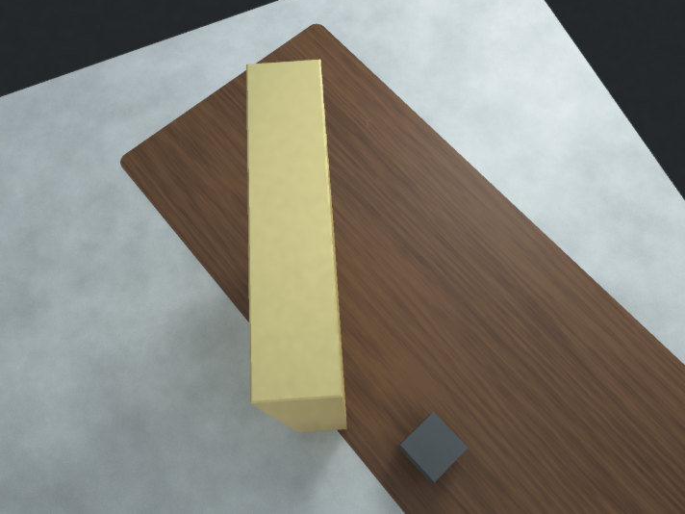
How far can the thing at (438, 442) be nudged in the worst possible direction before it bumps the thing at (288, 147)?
4cm
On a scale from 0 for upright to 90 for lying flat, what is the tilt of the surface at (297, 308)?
90 degrees
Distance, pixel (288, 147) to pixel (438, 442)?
24cm
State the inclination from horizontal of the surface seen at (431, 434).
0 degrees
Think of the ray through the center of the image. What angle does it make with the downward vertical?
20 degrees
